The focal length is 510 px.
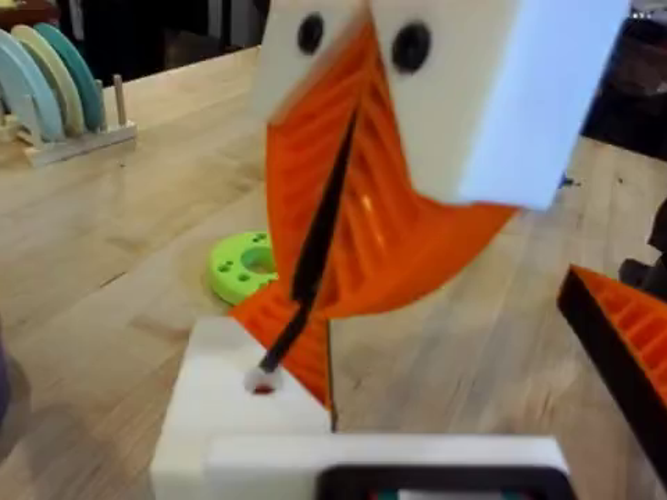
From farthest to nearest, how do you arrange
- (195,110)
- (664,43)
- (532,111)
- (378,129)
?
1. (664,43)
2. (195,110)
3. (378,129)
4. (532,111)

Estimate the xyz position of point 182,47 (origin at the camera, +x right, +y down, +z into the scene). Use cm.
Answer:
(-73.5, -98.5, 247.4)

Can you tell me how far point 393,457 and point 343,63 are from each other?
0.11 metres

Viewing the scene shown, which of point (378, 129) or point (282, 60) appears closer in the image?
point (378, 129)

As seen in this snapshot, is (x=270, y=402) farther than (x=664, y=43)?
No

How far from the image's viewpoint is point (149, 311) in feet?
1.25

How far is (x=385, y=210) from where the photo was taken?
0.14 metres

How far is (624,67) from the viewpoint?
1.65m

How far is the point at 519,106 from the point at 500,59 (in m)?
0.01

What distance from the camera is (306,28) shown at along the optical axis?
15.5 centimetres

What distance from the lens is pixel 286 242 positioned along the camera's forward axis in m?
0.16

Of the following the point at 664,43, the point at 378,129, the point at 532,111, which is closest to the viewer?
the point at 532,111

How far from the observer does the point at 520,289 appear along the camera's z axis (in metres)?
0.48

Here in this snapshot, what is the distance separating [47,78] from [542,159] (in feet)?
1.77

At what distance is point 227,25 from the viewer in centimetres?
274.6

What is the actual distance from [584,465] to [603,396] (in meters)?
0.07

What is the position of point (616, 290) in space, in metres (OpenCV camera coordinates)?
(0.065, 0.009, 0.116)

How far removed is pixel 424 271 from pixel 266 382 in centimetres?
5.1

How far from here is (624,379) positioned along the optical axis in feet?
0.34

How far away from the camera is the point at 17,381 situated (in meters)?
0.32

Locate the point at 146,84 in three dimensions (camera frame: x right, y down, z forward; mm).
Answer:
(-276, -245, 749)

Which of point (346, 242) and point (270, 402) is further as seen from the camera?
point (346, 242)

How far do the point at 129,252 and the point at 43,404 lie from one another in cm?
15.8
